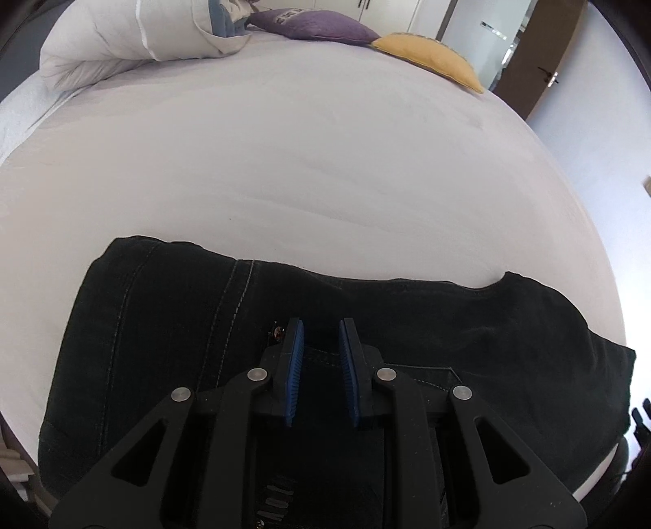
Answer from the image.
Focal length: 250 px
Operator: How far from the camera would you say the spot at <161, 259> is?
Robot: Along the camera's viewing axis, the spot at <161, 259> is 12.1 centimetres out.
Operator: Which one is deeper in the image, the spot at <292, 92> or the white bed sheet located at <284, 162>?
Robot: Depth comparison of the white bed sheet located at <284, 162> and the spot at <292, 92>: the farther is the spot at <292, 92>.
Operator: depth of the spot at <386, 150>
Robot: Relative to the camera, the spot at <386, 150> sits at a depth of 23.2 centimetres.
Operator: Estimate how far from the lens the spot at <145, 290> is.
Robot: From the look of it, the spot at <145, 290> is 11.2 centimetres from the camera.
